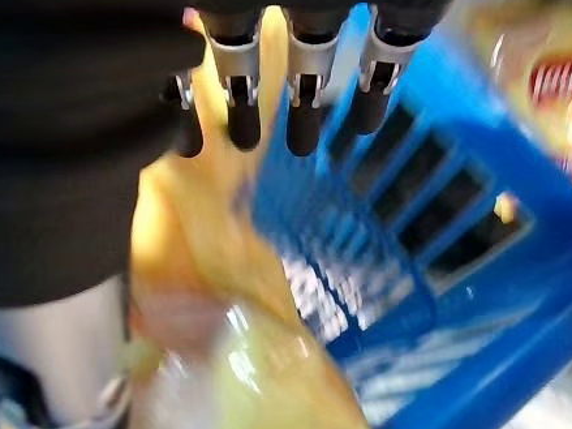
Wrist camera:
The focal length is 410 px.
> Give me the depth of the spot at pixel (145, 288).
137 millimetres
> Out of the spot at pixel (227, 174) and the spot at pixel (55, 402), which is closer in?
the spot at pixel (55, 402)
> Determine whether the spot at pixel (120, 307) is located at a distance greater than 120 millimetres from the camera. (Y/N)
N
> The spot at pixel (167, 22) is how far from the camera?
55 millimetres
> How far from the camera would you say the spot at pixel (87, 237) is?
64 millimetres
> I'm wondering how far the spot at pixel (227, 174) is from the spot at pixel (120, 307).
88 millimetres
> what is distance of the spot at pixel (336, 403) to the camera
135 millimetres
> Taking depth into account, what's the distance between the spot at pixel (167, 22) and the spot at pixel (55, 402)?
76 millimetres
